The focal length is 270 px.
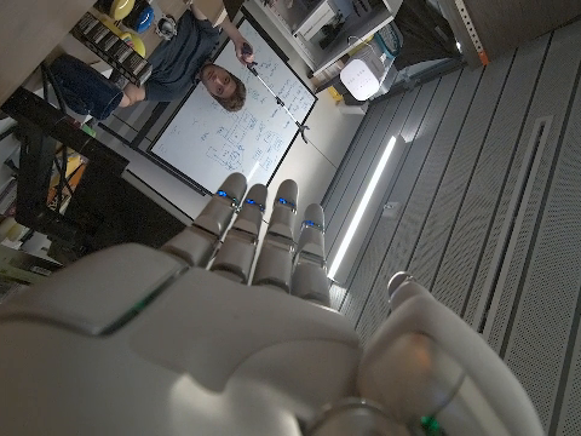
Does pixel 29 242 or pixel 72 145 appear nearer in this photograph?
pixel 72 145

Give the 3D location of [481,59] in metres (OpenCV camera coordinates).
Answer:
(1.406, -1.075, 1.840)

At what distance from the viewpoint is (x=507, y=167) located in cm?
140.1

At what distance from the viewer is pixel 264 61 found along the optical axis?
2.167 m

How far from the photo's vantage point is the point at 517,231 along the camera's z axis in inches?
47.40

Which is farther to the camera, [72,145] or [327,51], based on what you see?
[327,51]

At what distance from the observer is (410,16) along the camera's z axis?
6.862ft

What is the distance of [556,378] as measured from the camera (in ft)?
2.835

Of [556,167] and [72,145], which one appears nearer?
[72,145]

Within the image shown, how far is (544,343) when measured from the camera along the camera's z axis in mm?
936

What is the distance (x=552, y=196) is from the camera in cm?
115.5

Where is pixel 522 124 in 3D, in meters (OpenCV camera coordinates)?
(1.397, -0.523, 1.467)

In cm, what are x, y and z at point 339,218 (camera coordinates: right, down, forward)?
(46.1, 0.8, 242.7)

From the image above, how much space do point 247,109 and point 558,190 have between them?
199.0cm

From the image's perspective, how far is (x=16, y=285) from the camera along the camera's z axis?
0.897 meters

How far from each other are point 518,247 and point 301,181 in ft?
6.090

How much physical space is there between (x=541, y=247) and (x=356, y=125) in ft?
7.202

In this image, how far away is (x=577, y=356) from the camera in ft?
2.771

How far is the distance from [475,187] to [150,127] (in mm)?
2109

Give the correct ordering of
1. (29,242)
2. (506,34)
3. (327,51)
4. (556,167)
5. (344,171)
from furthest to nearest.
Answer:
(344,171) > (327,51) > (506,34) > (556,167) > (29,242)

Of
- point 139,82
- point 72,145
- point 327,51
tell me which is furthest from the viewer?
point 327,51

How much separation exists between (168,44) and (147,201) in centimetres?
102.7

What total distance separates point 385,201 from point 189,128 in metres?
1.510
